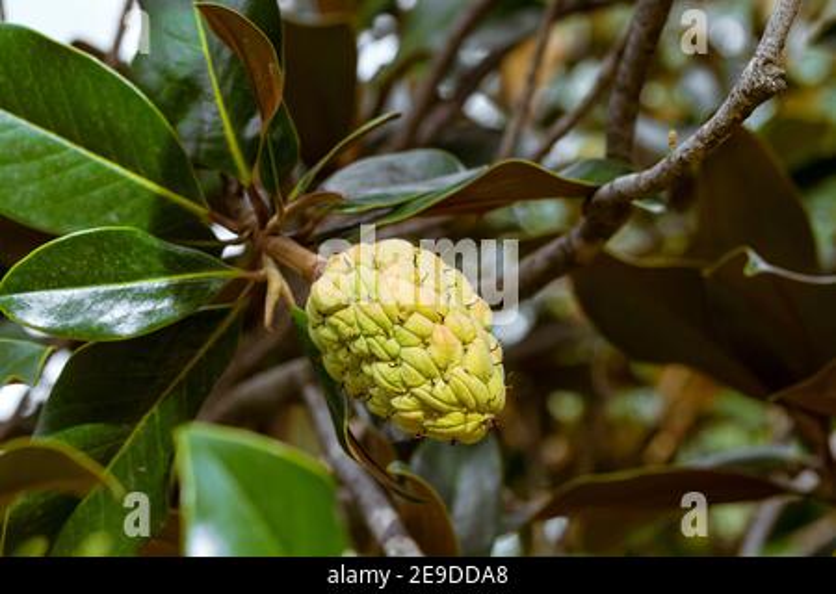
How wide is the magnolia fruit cone at (409, 340), for grasping purposes?
Answer:
~5.6 cm
longest dimension the magnolia fruit cone at (409, 340)
Answer:
~7.9 cm
Quick check: how far is the glossy green leaf at (444, 186) from the magnolia fruit cone at (409, 340)?
Answer:
~9.4 cm
